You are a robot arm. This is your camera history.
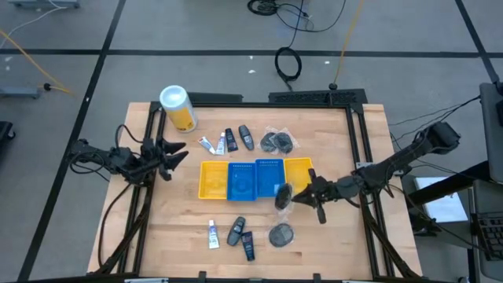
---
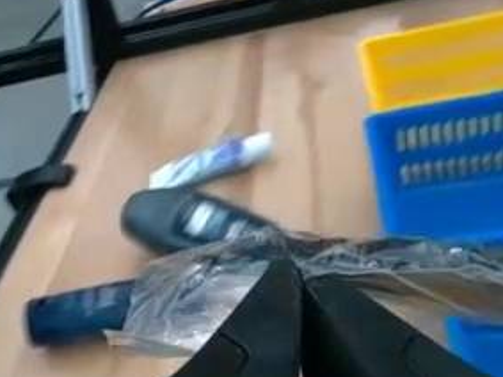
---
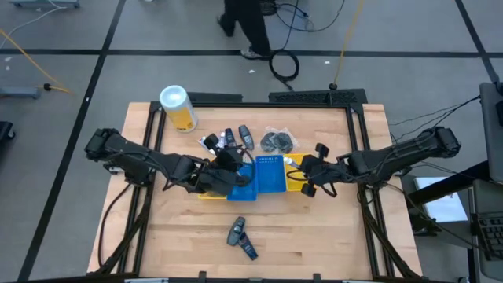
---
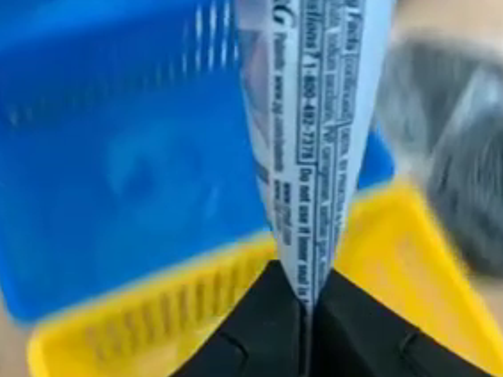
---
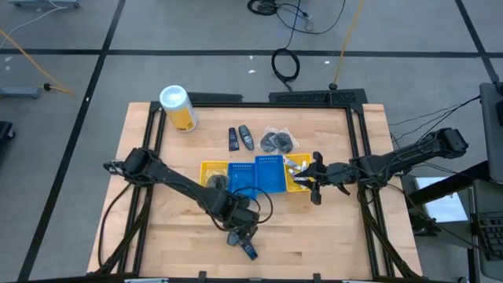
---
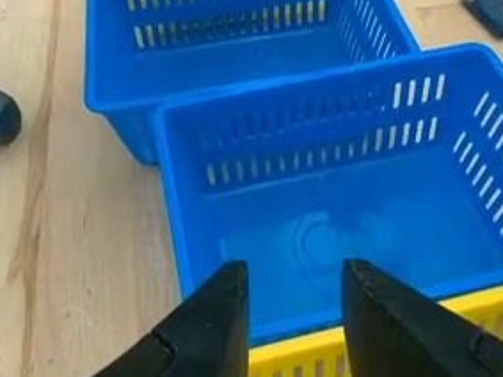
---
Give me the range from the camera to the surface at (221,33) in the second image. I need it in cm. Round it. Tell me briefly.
About 65 centimetres.
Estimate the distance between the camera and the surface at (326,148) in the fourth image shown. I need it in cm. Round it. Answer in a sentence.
I'd estimate 8 centimetres.
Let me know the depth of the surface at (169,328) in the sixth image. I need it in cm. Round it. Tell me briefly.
About 8 centimetres.
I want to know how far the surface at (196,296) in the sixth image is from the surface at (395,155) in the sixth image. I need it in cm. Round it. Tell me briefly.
Close to 22 centimetres.
